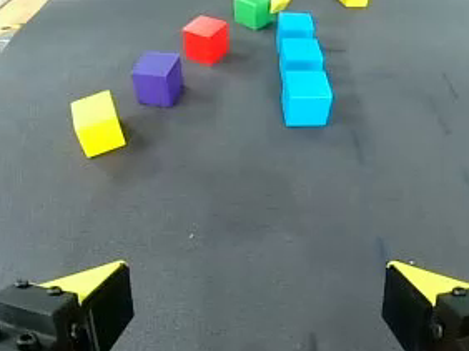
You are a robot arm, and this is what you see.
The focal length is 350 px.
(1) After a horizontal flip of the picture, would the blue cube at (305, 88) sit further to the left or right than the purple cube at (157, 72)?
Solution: left
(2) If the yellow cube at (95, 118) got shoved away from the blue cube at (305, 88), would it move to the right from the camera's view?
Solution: no
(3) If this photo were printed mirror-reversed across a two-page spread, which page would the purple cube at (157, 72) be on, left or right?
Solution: right
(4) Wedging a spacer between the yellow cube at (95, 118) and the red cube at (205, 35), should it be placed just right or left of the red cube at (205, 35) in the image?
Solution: left
